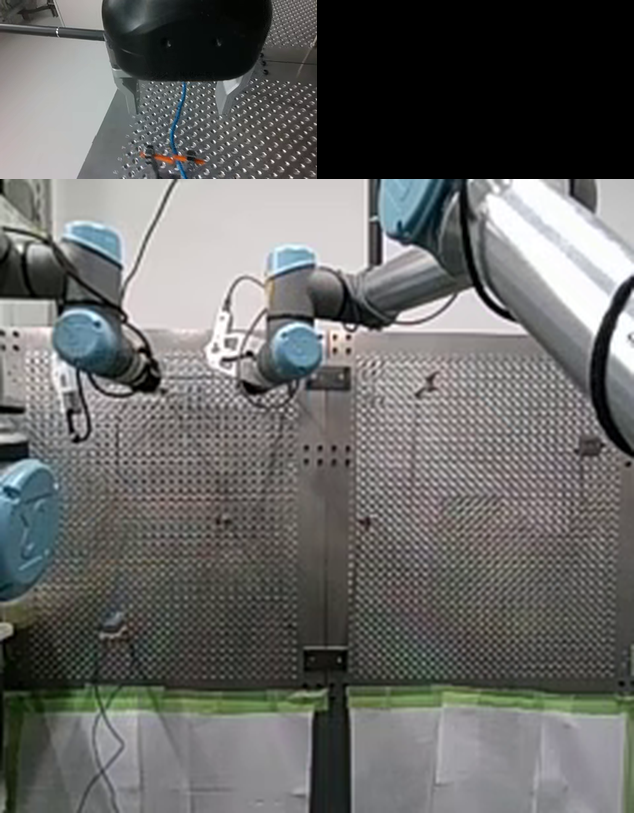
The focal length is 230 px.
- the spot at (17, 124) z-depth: 125.7 centimeters
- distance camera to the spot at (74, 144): 115.3 centimeters
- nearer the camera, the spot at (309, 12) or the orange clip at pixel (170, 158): the orange clip at pixel (170, 158)
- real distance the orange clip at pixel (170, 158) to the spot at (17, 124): 123.8 centimeters
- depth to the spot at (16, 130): 122.5 centimeters
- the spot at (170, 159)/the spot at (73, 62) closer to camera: the spot at (170, 159)
